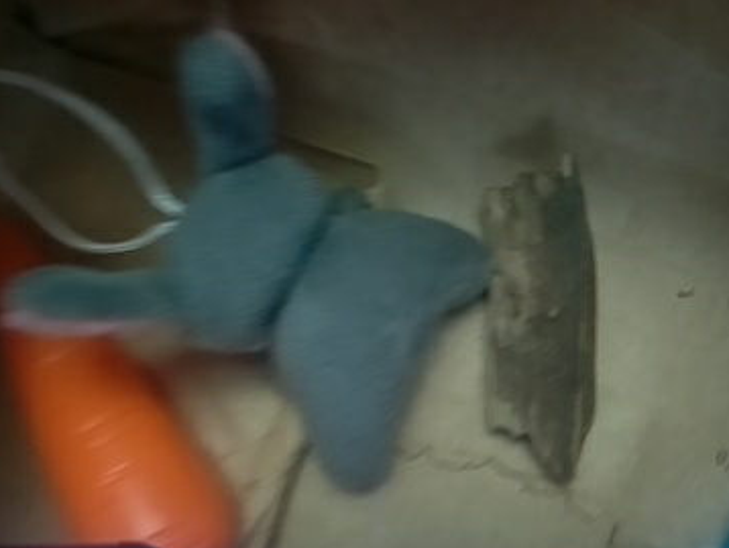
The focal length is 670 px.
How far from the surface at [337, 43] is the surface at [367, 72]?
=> About 0.9 centimetres.
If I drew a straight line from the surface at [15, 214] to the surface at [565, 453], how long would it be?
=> About 13.7 centimetres.
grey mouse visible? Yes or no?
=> Yes.
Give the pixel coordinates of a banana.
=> I can't find the banana in this picture.
